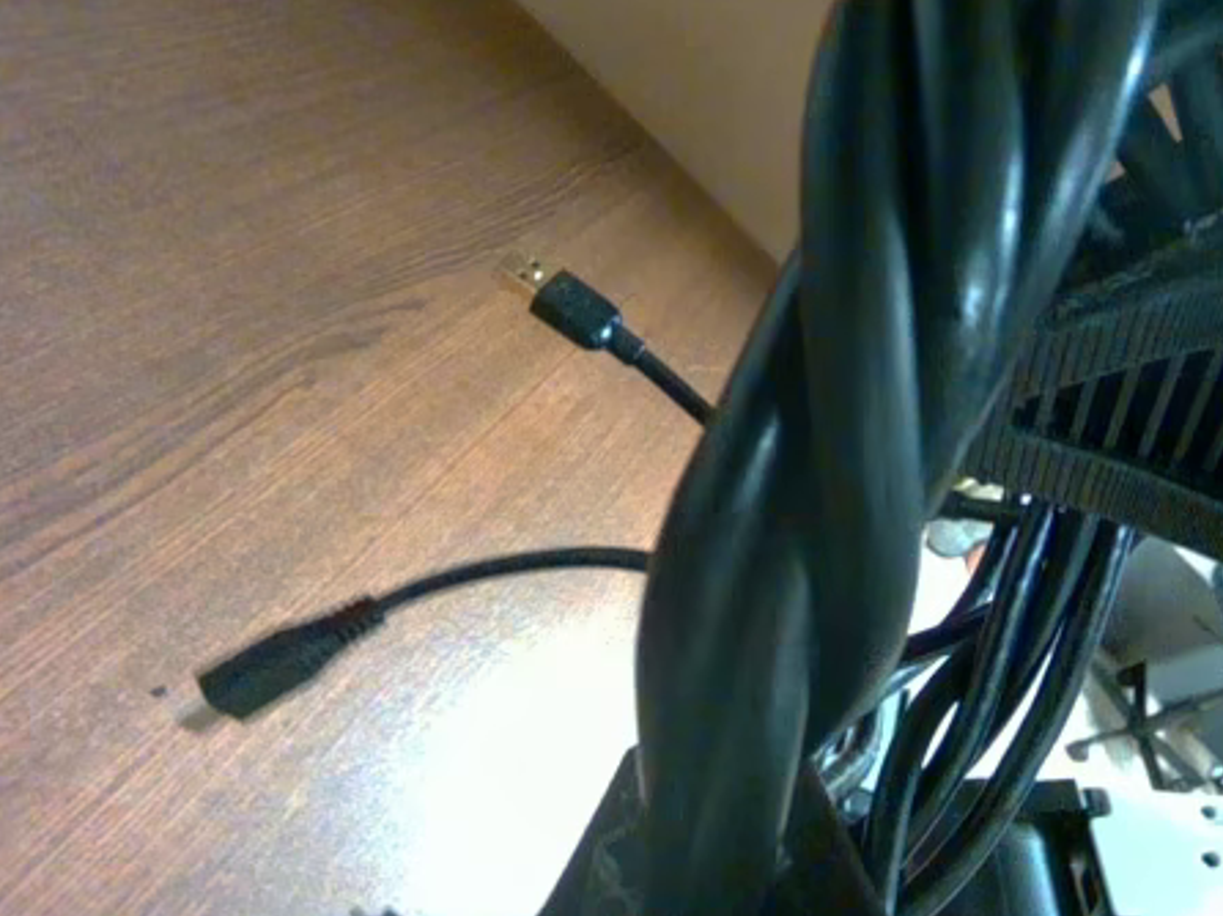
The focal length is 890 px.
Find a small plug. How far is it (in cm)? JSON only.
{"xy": [289, 656], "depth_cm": 34.2}
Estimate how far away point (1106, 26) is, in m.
0.06
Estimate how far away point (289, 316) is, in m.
0.43
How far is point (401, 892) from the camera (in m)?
0.33
